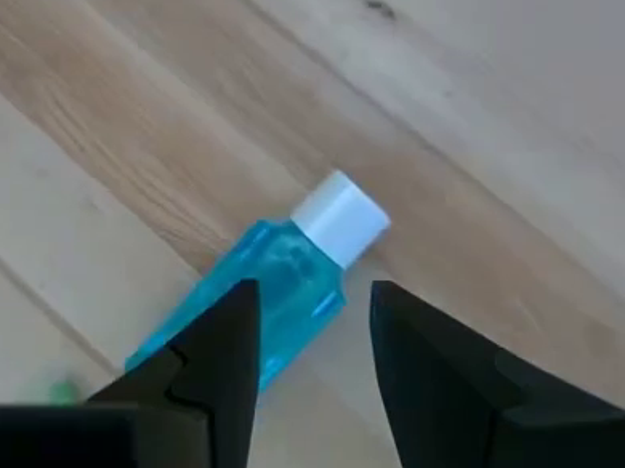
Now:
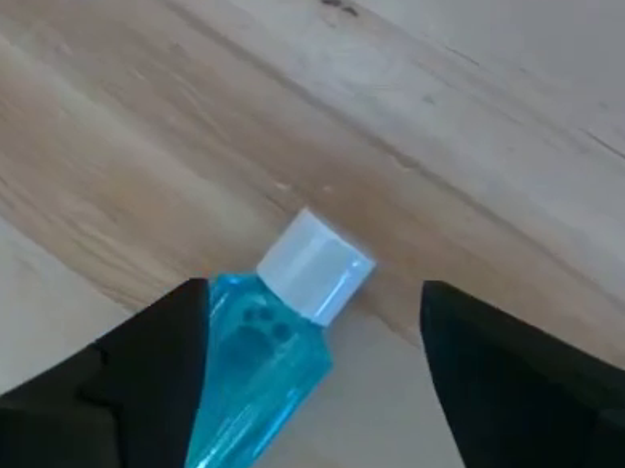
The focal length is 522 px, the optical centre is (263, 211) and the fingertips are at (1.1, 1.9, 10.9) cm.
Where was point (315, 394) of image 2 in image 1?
[331, 326]
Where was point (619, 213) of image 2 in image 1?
[602, 206]
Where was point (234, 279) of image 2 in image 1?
[271, 223]
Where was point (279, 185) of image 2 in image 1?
[314, 151]
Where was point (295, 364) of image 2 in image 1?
[317, 297]
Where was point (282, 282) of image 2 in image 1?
[313, 228]
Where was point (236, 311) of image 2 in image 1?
[271, 248]
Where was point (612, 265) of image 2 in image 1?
[594, 249]
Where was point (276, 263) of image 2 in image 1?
[307, 210]
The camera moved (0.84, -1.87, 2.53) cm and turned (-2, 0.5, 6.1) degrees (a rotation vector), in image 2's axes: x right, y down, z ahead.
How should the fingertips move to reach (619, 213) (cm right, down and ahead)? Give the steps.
Match in image 1: (602, 206)
Lens distortion: small
Corrected for the turn = (602, 206) rotated by (2, -0.5, -6.1) degrees = (593, 152)
Parallax in y = 152 − 213 = -61 px
Pixels from centre = 152 − 211 = -59 px
Depth = (focal length × move down − pixels from centre × move ahead) ÷ parallax = (522 × (-1.87) − (-59) × 2.53) ÷ (-61) = (-976.14 − (-149.27)) ÷ (-61) = -826.87 ÷ (-61) = 13.6 cm
Right of the camera = (x − centre x) × depth ÷ focal length = (619 − 263) × 13.6 ÷ 522 = 9.3 cm
Down from the camera = (y − centre y) × depth ÷ focal length = (213 − 211) × 13.6 ÷ 522 = 0.1 cm
From the fingertips = (right, down, depth) − fingertips = (9.3, 0.1, 13.6) − (1.1, 1.9, 10.9) = (8.2, -1.8, 2.7) cm
Would the fingertips close on that exact spot? no
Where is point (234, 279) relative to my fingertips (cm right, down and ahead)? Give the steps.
Match in image 1: (271, 223)
Lens distortion: small
Corrected for the turn = (271, 223) rotated by (2, -0.5, -6.1) degrees = (267, 204)
Parallax in y = 204 − 279 = -75 px
Pixels from centre = 204 − 211 = -7 px
Depth = (focal length × move down − pixels from centre × move ahead) ÷ parallax = (522 × (-1.87) − (-7) × 2.53) ÷ (-75) = (-976.14 − (-17.71)) ÷ (-75) = -958.43 ÷ (-75) = 12.8 cm
Right of the camera = (x − centre x) × depth ÷ focal length = (234 − 263) × 12.8 ÷ 522 = -0.7 cm
Down from the camera = (y − centre y) × depth ÷ focal length = (279 − 211) × 12.8 ÷ 522 = 1.7 cm
From the fingertips = (right, down, depth) − fingertips = (-0.7, 1.7, 12.8) − (1.1, 1.9, 10.9) = (-1.8, -0.2, 1.9) cm
Would the fingertips close on that exact spot? no
